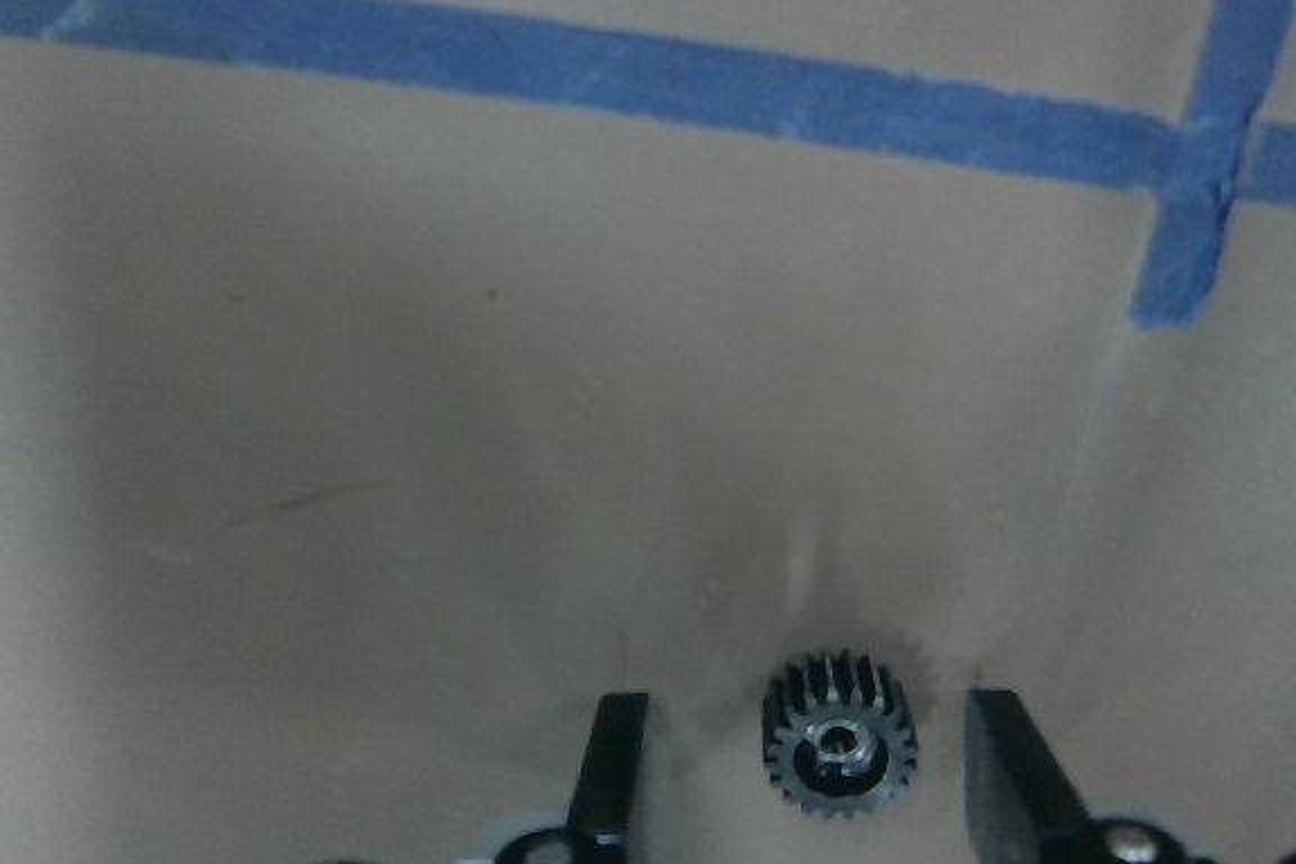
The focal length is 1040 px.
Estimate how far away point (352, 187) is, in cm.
13.3
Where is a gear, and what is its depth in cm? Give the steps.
Pixel: (842, 748)
Edge pixels: (840, 653), (840, 813)
Apparent size = 813 - 653 = 160 px
Actual size ≈ 2.2 cm
Distance from the camera = focal length × actual size / apparent size = 1040 × 2.2 / 160 = 14.3 cm
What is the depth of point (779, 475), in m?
0.144
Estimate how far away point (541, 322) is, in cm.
13.8
